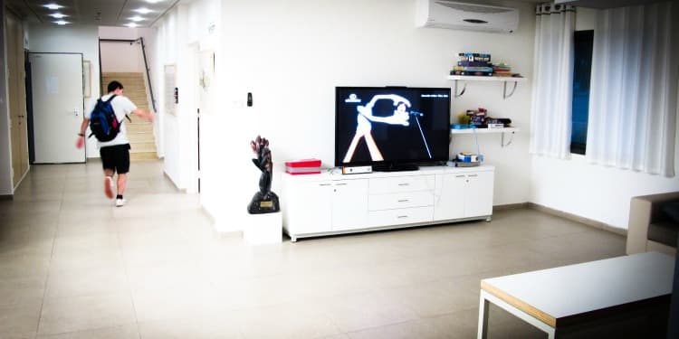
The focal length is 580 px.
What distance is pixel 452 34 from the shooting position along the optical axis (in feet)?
21.1

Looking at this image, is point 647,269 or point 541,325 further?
point 647,269

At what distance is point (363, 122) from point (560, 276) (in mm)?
2874

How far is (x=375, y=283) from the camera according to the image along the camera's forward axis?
4.39m

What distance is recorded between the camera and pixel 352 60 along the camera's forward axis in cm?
592

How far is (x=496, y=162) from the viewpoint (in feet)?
22.6

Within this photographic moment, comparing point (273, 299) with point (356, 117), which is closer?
point (273, 299)

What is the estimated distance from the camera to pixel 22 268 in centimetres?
463

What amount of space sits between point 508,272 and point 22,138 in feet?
23.9

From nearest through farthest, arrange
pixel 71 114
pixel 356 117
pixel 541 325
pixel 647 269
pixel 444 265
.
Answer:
pixel 541 325 < pixel 647 269 < pixel 444 265 < pixel 356 117 < pixel 71 114

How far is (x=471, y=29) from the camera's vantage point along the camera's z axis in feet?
21.1

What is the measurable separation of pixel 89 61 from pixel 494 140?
7660mm

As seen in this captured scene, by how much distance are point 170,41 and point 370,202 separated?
14.5 feet

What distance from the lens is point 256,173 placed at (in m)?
5.66

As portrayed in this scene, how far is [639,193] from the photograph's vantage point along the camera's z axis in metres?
5.83

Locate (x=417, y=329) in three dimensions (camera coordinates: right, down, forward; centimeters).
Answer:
(48, 98, 357)

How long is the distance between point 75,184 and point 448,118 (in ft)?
17.7

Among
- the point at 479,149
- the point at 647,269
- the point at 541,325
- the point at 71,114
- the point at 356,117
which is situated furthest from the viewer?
the point at 71,114

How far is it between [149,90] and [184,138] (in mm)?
5243

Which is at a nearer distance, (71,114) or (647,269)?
(647,269)

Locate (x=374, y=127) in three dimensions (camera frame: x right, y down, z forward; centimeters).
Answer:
(35, -42, 582)

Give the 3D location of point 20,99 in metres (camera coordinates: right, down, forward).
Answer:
(-4.60, -1.01, 8.43)

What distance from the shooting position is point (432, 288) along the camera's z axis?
169 inches
